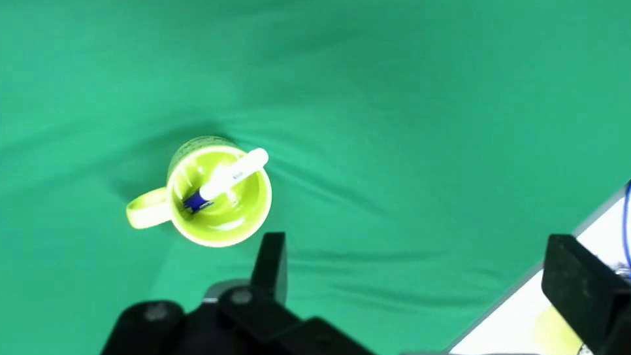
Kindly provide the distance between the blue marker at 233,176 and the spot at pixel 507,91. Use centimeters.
36.4 cm

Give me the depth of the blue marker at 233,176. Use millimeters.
411 mm

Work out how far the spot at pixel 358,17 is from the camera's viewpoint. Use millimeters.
513 mm

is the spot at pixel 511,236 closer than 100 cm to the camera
yes

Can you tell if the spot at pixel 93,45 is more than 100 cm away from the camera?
no

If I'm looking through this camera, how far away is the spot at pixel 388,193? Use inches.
22.0 in

